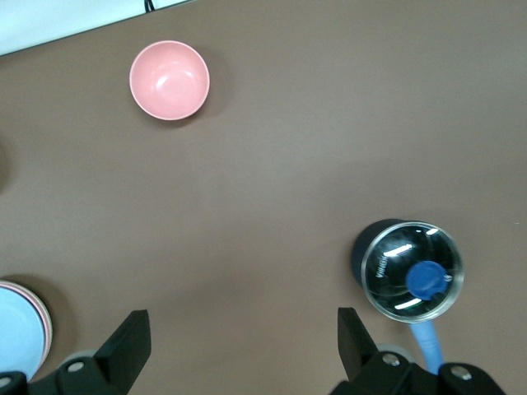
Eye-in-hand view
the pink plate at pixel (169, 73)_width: 0.14 m
